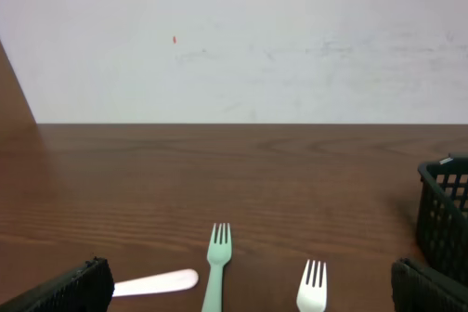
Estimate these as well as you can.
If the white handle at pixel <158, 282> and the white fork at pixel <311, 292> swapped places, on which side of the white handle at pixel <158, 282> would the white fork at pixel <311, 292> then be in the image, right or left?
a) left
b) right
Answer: a) left
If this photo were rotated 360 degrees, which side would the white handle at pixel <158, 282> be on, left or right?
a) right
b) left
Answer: b) left
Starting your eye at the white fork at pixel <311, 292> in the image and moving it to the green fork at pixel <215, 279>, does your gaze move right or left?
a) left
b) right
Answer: a) left
